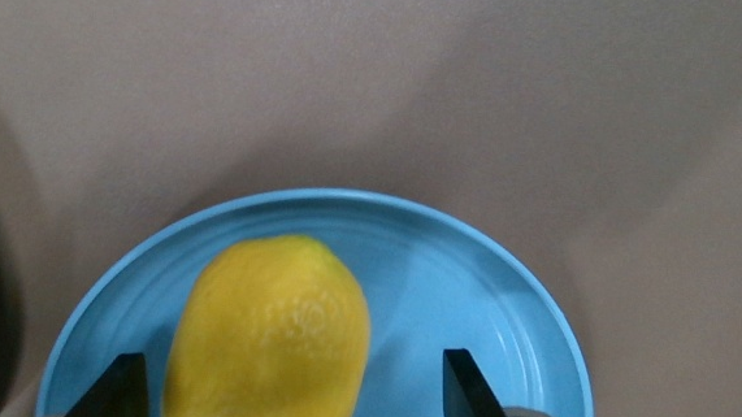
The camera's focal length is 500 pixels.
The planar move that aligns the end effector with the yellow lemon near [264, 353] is 7 mm left and 14 mm up.
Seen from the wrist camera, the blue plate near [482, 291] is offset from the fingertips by 67 mm right.
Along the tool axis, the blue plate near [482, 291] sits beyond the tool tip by 22 mm.
